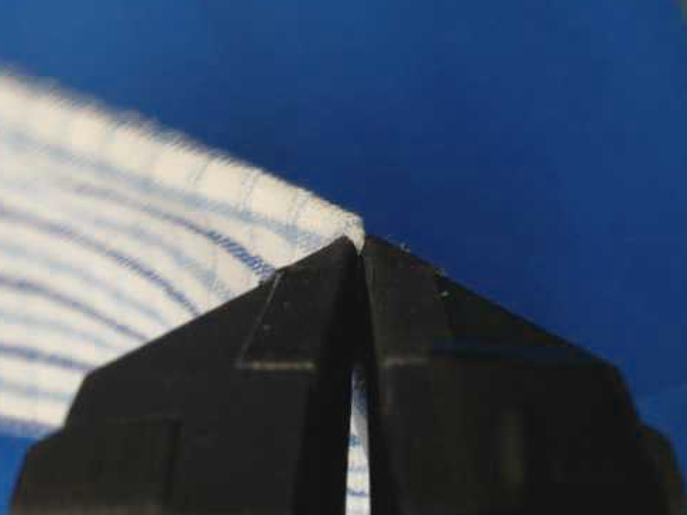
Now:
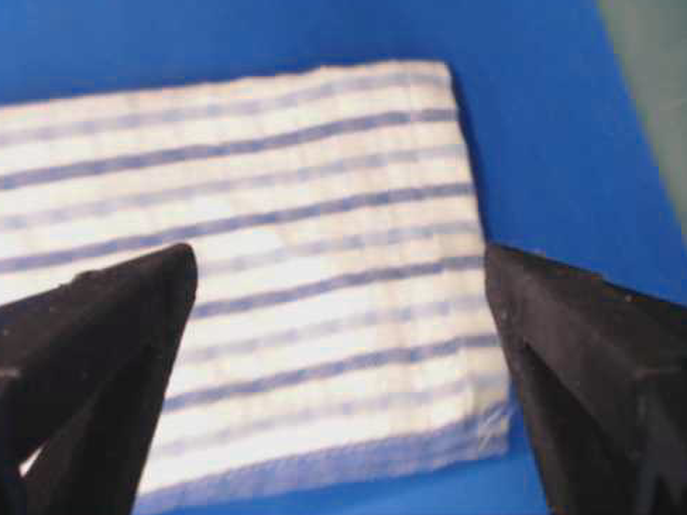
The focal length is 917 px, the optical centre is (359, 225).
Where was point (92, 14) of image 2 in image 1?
[252, 44]
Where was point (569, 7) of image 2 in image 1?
[657, 13]
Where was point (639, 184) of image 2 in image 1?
out of view
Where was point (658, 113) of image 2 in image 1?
out of view
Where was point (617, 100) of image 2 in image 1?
out of view
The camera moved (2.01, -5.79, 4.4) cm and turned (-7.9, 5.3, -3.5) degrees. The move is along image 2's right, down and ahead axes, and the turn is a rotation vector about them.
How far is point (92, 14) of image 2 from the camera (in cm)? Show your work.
Match in image 1: (252, 44)
Lens distortion: small
With the camera's turn undone = (252, 44) rotated by (7.9, -5.3, 3.5) degrees = (175, -105)
Shift in y = -105 − 14 = -119 px
Pixels from centre = -105 − 225 = -330 px
Depth = (focal length × move down − pixels from centre × move ahead) ÷ shift = (917 × (-5.79) − (-330) × 4.4) ÷ (-119) = (-5309.43 − (-1452)) ÷ (-119) = -3857.43 ÷ (-119) = 32.4 cm
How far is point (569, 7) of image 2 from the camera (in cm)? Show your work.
Match in image 1: (657, 13)
Lens distortion: small
With the camera's turn undone = (657, 13) rotated by (7.9, -5.3, 3.5) degrees = (592, -101)
Shift in y = -101 − 7 = -108 px
Pixels from centre = -101 − 225 = -326 px
Depth = (focal length × move down − pixels from centre × move ahead) ÷ shift = (917 × (-5.79) − (-326) × 4.4) ÷ (-108) = (-5309.43 − (-1434.4)) ÷ (-108) = -3875.03 ÷ (-108) = 35.9 cm
